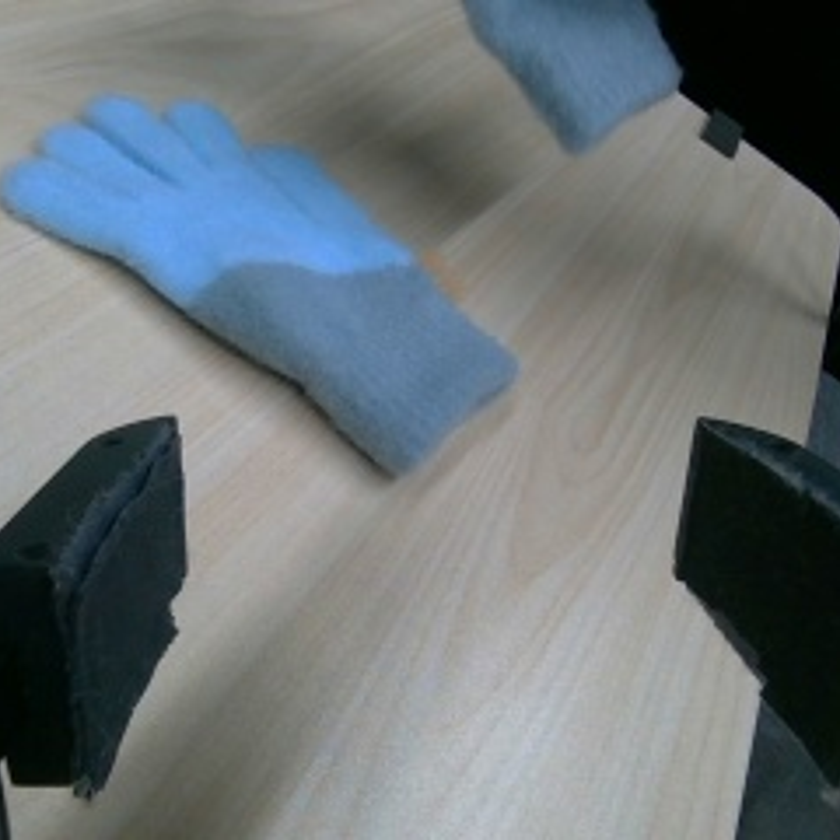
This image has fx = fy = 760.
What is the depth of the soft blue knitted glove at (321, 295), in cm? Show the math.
True size ≈ 13.4 cm
Edges: (71, 123), (481, 405)
Size in the image = √((481 − 71)² + (405 − 123)²) = 498 px
Depth = focal length × true size ÷ size in the image = 760 × 13.4 ÷ 498 = 20.4 cm
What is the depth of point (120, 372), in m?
0.170
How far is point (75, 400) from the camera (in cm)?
16.1
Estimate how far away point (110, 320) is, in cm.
17.7
